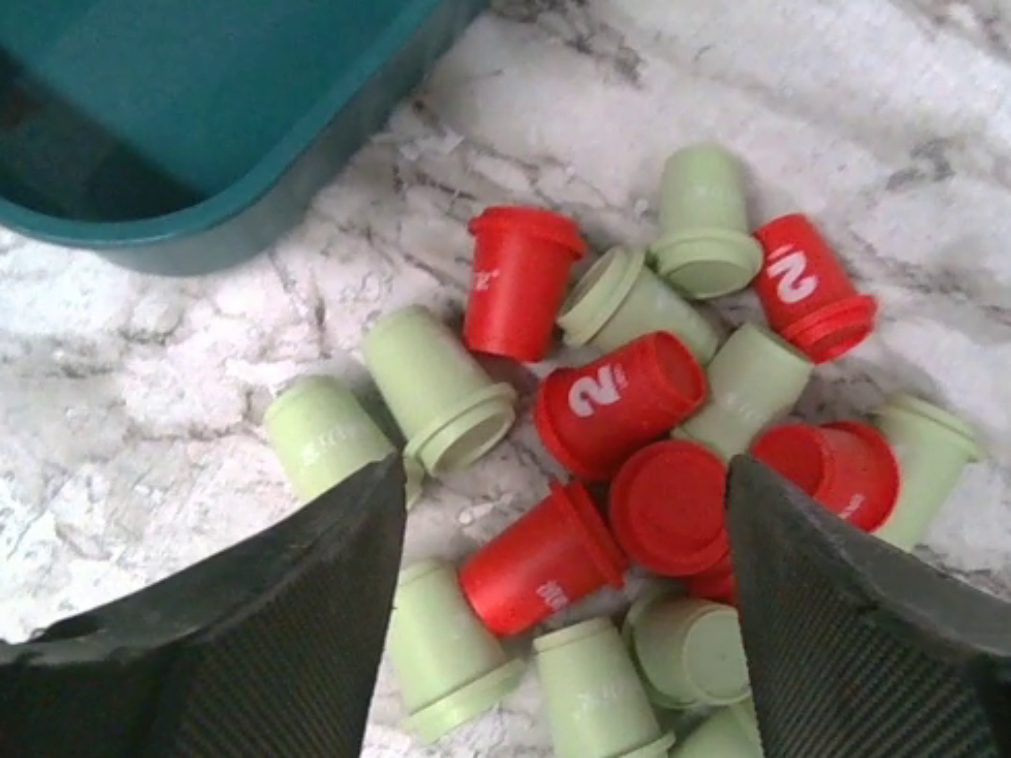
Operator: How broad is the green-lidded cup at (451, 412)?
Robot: 2.7 centimetres.
